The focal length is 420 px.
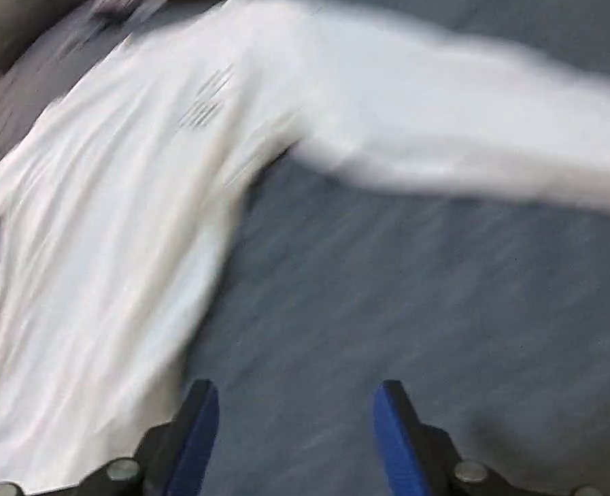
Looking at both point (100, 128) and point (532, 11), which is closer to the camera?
point (532, 11)

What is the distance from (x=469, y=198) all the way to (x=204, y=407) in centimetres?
20.0

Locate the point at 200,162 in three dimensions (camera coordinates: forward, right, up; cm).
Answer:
(33.3, -8.5, 7.1)

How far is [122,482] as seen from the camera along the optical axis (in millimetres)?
66

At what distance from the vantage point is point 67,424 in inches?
10.38

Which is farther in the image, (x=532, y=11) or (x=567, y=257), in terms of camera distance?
(x=532, y=11)

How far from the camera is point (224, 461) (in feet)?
0.704

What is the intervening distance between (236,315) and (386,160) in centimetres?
14.0

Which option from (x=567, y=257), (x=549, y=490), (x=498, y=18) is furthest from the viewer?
(x=498, y=18)

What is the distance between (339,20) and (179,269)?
28.1cm

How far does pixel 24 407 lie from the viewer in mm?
294

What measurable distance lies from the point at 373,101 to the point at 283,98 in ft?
0.259

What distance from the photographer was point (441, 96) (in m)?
0.273

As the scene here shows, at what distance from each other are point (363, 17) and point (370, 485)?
390mm

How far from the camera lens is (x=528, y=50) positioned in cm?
27.4

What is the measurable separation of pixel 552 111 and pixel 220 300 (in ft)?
0.852

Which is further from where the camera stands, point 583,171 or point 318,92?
point 318,92

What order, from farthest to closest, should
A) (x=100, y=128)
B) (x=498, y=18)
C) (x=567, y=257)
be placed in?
(x=100, y=128)
(x=498, y=18)
(x=567, y=257)

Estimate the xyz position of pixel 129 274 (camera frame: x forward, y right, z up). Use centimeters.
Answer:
(30.9, -13.8, -1.9)

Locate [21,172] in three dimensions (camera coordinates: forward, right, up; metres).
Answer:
(0.479, -0.393, 0.114)

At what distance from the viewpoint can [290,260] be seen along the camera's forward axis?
0.269 meters

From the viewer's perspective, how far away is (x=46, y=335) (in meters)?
0.321

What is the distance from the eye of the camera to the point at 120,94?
46.1 centimetres
